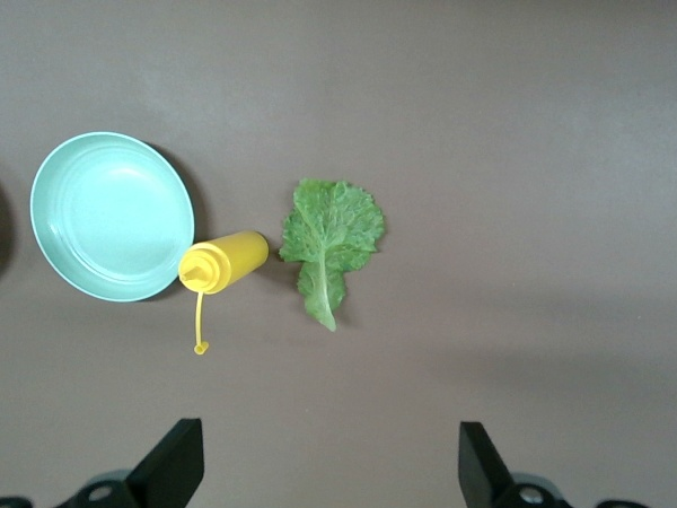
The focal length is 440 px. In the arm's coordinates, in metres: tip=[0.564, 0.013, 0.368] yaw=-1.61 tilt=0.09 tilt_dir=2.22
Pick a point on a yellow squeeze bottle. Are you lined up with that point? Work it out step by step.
Yellow squeeze bottle: pixel (211, 264)
Where the gripper would land: (372, 269)
Offset right in the image ≈ -0.135 m
Offset up in the image ≈ 0.030 m
Image right, in the arm's axes = (cos(yaw), sin(yaw)) = (cos(-1.61), sin(-1.61)) = (-0.039, -0.999)
Image up, in the arm's axes = (-sin(yaw), cos(yaw)) = (0.999, -0.039)
Move = offset right · image right + offset up · image up = -0.135 · (-0.039, -0.999) + 0.030 · (0.999, -0.039) = (0.035, 0.134) m
Target = tip + move = (0.564, 0.013) + (0.035, 0.134) = (0.599, 0.147) m
Distance to move = √(0.035² + 0.134²) = 0.138 m
Lined up (within 0.02 m)? 0.138 ≥ 0.02, so no
